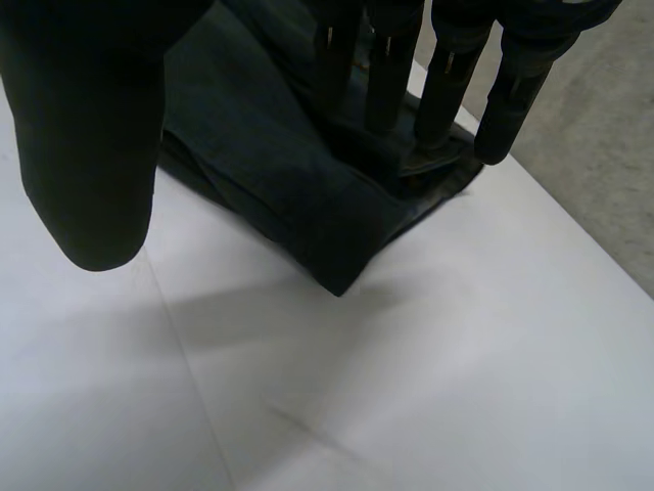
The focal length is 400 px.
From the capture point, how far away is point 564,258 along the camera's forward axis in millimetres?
436

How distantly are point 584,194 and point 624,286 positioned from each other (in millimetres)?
132

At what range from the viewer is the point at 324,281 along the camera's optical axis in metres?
0.277

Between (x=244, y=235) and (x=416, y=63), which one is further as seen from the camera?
(x=416, y=63)

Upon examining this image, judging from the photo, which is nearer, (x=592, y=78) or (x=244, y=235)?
(x=244, y=235)

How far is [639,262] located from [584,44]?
28.0 centimetres

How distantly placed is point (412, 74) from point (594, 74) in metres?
0.236

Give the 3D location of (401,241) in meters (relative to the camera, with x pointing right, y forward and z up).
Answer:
(0.066, 0.345, 0.000)

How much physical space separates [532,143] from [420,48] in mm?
255

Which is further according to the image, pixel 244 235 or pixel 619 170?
pixel 619 170

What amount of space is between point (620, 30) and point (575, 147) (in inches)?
5.47

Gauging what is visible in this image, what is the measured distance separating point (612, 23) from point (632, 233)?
10.03 inches

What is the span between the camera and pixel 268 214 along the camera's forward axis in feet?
0.923

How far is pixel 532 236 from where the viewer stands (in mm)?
432

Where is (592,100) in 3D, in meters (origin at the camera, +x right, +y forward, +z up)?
(0.341, 0.505, 0.179)

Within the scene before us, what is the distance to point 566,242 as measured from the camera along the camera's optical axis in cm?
46.5

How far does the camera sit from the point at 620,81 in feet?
1.575

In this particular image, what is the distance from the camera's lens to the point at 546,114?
0.547 metres

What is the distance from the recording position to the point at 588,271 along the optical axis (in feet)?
1.448

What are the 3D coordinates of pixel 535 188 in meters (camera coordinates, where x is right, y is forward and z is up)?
(0.280, 0.528, 0.070)

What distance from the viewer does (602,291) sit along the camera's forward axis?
0.421 metres
